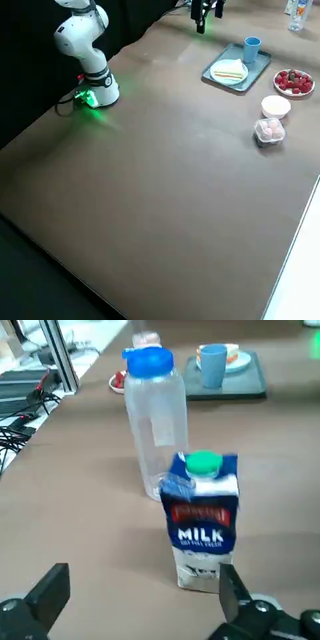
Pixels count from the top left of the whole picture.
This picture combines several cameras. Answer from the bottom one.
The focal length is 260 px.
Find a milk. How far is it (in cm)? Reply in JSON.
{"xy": [202, 526], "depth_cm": 26.2}
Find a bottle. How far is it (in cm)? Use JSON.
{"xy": [156, 426], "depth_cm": 38.2}
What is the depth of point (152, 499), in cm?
49.4
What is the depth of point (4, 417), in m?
0.831
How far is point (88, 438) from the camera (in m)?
0.678
